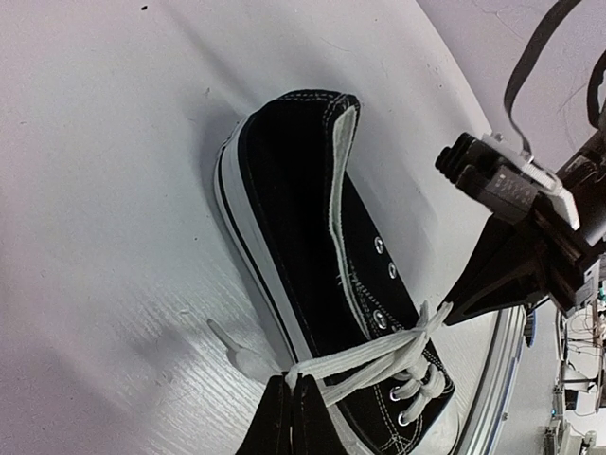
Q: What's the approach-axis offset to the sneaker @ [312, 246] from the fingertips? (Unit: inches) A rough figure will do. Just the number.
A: 2
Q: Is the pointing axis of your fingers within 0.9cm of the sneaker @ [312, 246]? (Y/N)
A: N
